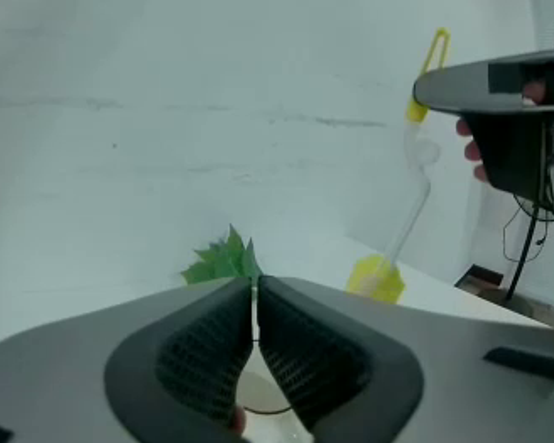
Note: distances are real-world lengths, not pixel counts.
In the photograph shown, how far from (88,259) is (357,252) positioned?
0.585 m

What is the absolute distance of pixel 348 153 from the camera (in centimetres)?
63.3

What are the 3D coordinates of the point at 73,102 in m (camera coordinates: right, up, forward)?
(-0.300, 0.159, 0.279)

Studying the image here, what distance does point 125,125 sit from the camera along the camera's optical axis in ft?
1.106

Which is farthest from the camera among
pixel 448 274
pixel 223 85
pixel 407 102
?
pixel 448 274

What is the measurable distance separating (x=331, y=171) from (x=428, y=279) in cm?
32.8

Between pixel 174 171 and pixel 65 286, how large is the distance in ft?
0.944

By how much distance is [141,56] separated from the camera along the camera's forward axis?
12.03 inches

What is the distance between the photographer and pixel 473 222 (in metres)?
1.552

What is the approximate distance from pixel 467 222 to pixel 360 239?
3.729 ft

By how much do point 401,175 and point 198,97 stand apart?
2.291 feet

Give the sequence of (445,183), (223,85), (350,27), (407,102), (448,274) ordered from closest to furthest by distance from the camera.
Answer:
(223,85) < (350,27) < (407,102) < (445,183) < (448,274)

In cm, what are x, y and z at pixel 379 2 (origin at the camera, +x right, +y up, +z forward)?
(31.2, 60.0, 53.3)

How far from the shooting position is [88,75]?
0.276m

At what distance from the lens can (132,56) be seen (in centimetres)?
29.9

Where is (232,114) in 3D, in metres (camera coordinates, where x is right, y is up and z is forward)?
(-0.081, 0.193, 0.428)

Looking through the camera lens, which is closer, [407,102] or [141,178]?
[141,178]

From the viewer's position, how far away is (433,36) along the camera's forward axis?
2.392 feet

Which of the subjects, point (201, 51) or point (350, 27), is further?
point (350, 27)

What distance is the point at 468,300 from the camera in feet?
1.503

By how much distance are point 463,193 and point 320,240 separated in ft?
3.593

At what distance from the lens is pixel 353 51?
53.5 cm

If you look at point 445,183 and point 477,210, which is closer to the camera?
point 445,183
